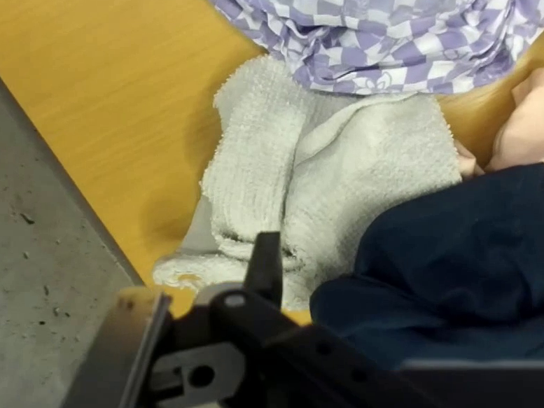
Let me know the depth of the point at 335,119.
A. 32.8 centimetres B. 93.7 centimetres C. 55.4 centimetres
A. 32.8 centimetres

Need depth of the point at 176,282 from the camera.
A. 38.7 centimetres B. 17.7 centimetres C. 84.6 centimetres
A. 38.7 centimetres

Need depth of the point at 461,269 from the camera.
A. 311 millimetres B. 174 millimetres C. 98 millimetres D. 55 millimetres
A. 311 millimetres

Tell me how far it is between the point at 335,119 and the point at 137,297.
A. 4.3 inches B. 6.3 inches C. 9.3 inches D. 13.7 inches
C. 9.3 inches

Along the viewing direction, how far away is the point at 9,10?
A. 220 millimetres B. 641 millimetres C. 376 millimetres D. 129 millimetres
C. 376 millimetres

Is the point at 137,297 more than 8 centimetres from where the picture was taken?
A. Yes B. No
A. Yes

